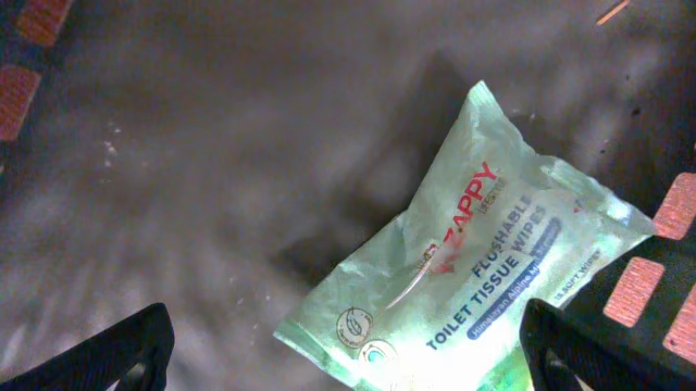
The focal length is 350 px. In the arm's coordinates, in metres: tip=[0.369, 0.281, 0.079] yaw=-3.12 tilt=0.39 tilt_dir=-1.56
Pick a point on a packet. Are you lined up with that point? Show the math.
Packet: pixel (511, 228)
Where the gripper would land: (345, 275)
Error right in the picture ≈ 0.054 m
Error up in the picture ≈ 0.022 m
Picture right, in the arm's axes = (cos(yaw), sin(yaw)) = (cos(-3.12), sin(-3.12)) = (-1.000, -0.022)
Picture up, in the arm's axes = (-sin(yaw), cos(yaw)) = (0.022, -1.000)
Move = error right · picture right + error up · picture up = 0.054 · (-1.000, -0.022) + 0.022 · (0.022, -1.000) = (-0.054, -0.023) m
New position = tip + move = (0.369, 0.281) + (-0.054, -0.023) = (0.315, 0.258) m
Distance to move = √((-0.054)² + (-0.023)²) = 0.059 m
Lined up (within 0.02 m)? 0.059 ≥ 0.02, so no
